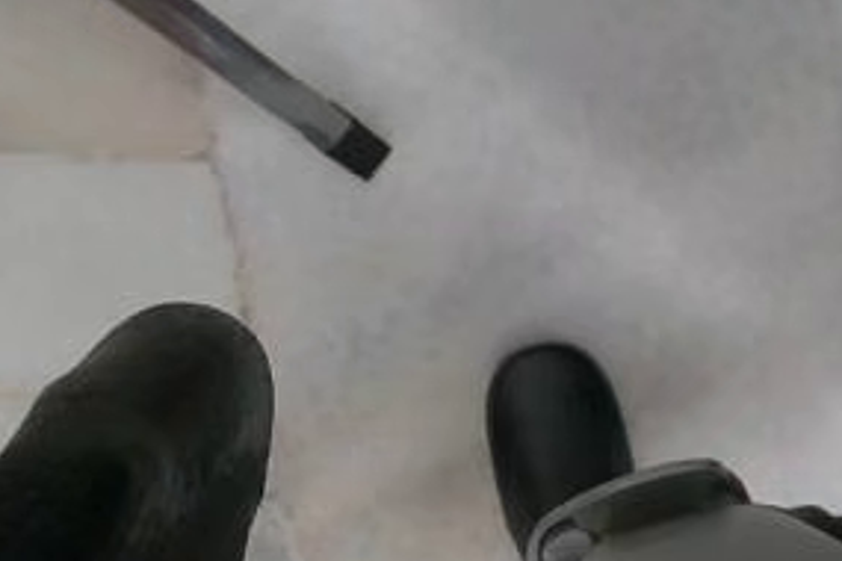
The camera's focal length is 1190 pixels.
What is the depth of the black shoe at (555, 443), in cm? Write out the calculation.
Real span ≈ 6.5 cm
Edge pixels: (495, 458), (624, 426)
Span in pixels = √((624 - 495)² + (458 - 426)²) = 133 px
Depth = focal length · real span / span in pixels = 1190 · 6.5 / 133 = 58.2 cm
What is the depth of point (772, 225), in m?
0.597
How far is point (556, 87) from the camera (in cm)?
58.2
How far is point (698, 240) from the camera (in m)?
0.595
